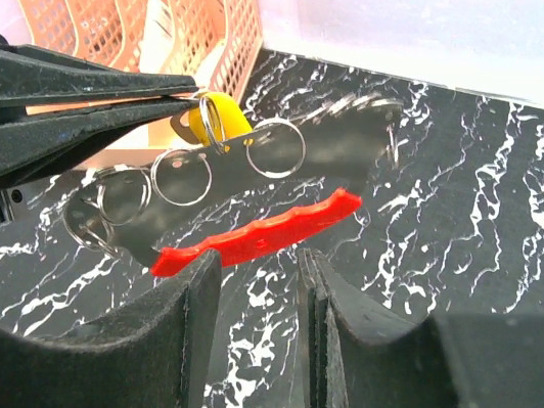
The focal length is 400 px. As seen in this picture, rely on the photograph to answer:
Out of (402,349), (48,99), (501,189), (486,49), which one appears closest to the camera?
(402,349)

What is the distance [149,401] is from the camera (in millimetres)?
66

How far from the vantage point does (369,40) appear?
598 mm

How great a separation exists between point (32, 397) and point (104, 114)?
11.6cm

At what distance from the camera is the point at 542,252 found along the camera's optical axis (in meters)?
0.374

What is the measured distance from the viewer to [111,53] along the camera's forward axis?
26.78 inches

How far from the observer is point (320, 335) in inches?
3.79

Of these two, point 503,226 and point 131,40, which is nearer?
point 503,226

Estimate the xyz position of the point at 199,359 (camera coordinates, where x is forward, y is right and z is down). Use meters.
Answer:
(0.112, -0.020, 0.043)

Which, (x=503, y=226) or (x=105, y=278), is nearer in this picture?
(x=503, y=226)

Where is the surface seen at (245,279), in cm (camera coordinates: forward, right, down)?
(41.4, -2.7, 7.8)

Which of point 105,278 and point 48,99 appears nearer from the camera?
point 48,99

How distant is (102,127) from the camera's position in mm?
139

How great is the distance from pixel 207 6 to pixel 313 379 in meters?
0.681

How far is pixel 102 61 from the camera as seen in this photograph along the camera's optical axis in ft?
2.178

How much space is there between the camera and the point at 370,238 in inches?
16.47

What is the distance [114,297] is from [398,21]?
0.509 meters

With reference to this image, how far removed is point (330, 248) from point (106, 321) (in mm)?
353

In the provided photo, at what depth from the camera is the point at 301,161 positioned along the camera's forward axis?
172 millimetres

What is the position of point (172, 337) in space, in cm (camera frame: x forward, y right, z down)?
(8.0, -2.0, 2.7)

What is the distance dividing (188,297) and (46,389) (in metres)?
0.055

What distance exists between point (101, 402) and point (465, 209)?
432 millimetres

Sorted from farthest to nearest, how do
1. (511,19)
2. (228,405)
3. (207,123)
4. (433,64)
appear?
(433,64)
(511,19)
(228,405)
(207,123)
